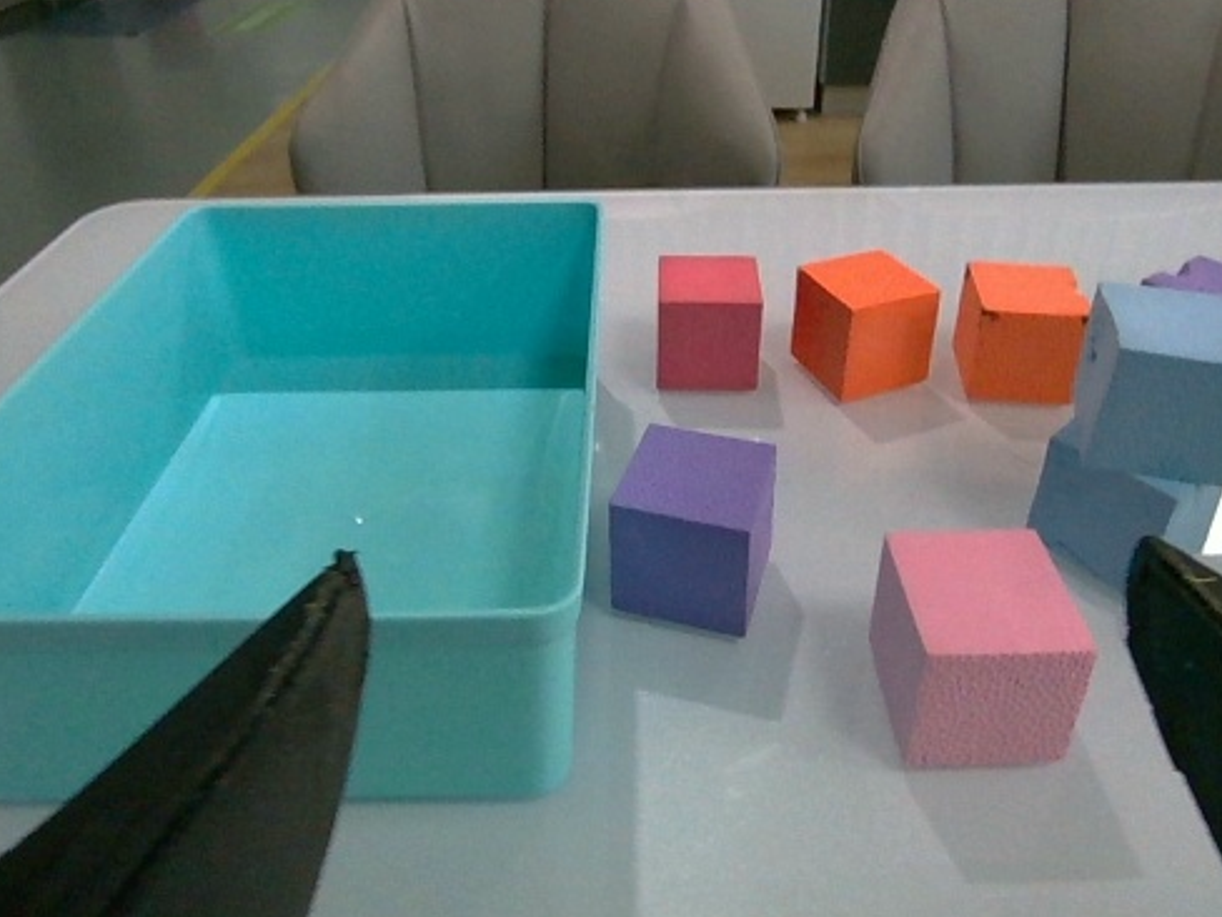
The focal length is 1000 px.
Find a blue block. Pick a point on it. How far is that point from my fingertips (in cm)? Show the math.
Where the fingertips would meet: at (715, 548), depth ~ 10.2 cm
Blue block: at (1093, 517), depth ~ 44.1 cm
Ahead = object depth - fingertip depth = 44.1 - 10.2 = 33.9 cm
Right of the fingertips ~ 19.7 cm
Down from the fingertips ~ 5.8 cm
Distance = sqrt(ahead**2 + right**2 + down**2) = sqrt(33.9**2 + 19.7**2 + 5.8**2) = 39.6 cm
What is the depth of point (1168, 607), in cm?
9.2
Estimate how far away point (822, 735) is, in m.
0.383
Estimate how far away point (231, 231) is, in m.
0.575
